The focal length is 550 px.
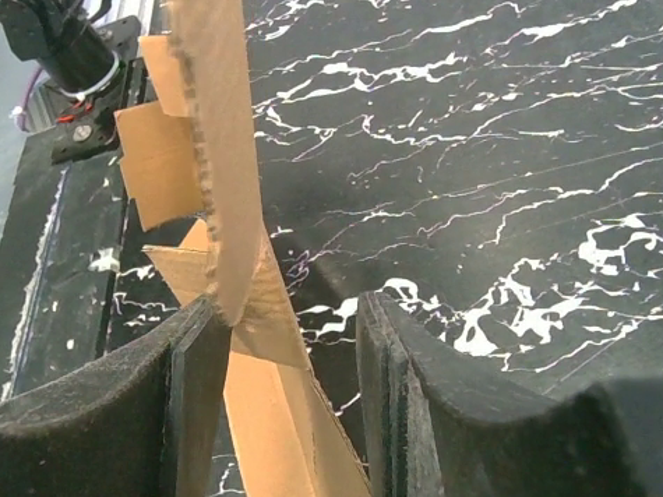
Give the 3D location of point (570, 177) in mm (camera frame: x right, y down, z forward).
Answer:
(145, -43, 335)

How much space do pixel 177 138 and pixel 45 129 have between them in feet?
0.976

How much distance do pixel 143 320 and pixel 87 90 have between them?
269 millimetres

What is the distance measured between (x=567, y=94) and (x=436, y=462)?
13.90 inches

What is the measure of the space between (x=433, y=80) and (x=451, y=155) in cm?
7.6

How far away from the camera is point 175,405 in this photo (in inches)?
3.94

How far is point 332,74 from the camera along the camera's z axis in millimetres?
448

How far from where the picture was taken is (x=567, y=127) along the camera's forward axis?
35.4cm

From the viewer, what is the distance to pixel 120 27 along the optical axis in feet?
1.927

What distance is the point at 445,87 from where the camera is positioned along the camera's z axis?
0.404m

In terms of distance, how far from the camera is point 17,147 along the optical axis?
1.762 ft

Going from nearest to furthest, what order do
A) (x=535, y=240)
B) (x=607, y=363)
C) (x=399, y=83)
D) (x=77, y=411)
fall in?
(x=77, y=411)
(x=607, y=363)
(x=535, y=240)
(x=399, y=83)

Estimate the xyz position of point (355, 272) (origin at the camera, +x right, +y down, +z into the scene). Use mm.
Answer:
(15, 15, 345)

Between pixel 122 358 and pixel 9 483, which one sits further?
pixel 122 358

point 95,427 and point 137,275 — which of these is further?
point 137,275

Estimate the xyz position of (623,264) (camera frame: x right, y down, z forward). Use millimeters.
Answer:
(157, 9, 298)

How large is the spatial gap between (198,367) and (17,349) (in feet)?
1.129

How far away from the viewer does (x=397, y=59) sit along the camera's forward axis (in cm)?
43.5

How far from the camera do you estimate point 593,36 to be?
38.8 centimetres

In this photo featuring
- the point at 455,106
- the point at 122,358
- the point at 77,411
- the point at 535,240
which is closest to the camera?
the point at 77,411

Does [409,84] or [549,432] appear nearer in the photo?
[549,432]

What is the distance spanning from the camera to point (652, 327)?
0.909ft
